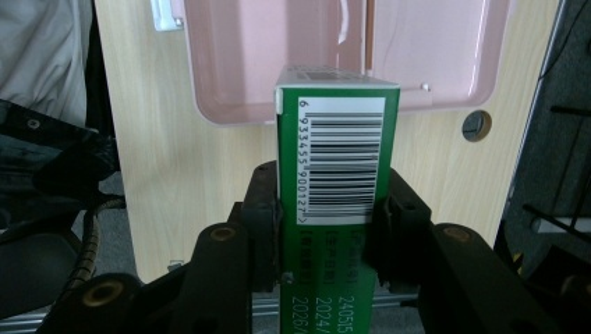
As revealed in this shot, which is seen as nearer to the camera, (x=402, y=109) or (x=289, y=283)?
(x=289, y=283)

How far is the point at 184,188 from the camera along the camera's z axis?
424 millimetres

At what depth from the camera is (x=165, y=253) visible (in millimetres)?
451

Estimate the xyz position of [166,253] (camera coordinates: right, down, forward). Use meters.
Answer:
(-0.192, 0.131, 0.451)

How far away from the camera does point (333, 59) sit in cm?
38.8

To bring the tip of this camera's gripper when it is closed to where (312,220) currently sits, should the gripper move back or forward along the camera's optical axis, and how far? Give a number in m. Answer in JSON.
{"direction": "back", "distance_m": 0.029}

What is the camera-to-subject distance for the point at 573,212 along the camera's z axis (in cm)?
136.6

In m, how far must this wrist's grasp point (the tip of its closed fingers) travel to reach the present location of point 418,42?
0.276

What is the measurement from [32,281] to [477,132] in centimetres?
63.3

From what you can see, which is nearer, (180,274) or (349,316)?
(180,274)

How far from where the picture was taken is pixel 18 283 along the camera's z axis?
342mm

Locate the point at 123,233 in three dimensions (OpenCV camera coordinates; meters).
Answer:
(-0.622, 0.242, 1.093)

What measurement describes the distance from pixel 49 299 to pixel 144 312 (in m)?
0.417

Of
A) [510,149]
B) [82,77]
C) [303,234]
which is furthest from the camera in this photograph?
[510,149]

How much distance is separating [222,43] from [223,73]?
0.114ft

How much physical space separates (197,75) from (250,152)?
0.155 metres

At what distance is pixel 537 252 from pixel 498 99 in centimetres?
137.3

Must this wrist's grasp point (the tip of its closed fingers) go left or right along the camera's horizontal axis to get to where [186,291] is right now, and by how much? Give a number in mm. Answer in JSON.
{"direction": "left", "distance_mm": 28}

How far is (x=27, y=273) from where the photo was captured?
341mm

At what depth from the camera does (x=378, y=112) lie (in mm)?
75

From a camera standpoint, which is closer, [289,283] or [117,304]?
[117,304]

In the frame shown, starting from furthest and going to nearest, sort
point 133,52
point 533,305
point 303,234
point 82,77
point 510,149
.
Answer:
1. point 510,149
2. point 82,77
3. point 133,52
4. point 303,234
5. point 533,305

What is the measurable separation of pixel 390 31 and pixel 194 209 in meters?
0.339

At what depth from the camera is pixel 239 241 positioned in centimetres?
6.9

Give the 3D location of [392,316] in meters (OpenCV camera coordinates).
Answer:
(0.470, 0.726, 1.455)

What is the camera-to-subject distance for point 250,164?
42.7 centimetres

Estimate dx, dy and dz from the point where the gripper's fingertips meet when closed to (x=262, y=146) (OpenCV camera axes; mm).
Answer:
(-54, -34, 310)
